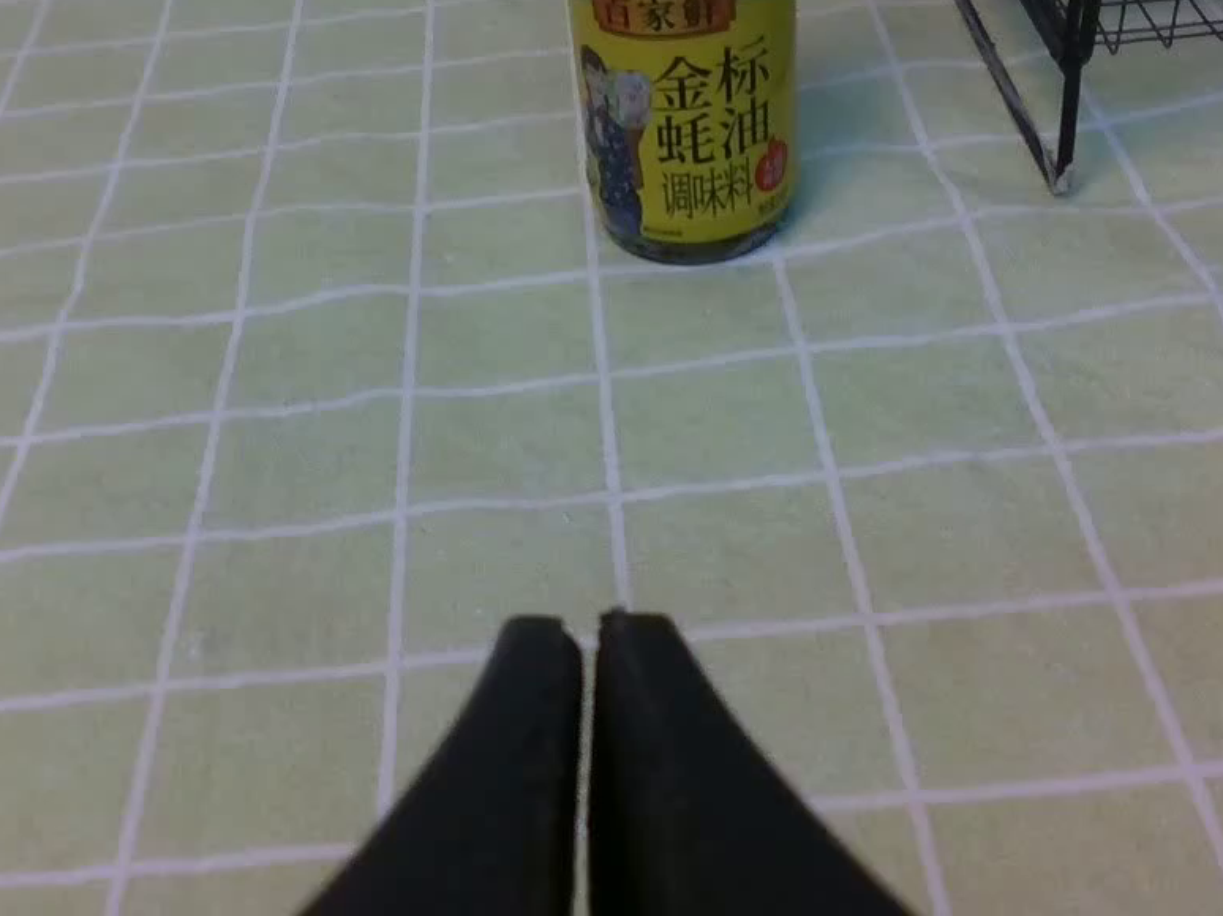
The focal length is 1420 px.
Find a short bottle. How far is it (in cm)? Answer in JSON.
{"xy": [683, 48], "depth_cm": 32.8}
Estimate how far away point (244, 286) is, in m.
0.39
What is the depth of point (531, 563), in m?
0.30
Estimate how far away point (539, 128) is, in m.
0.43
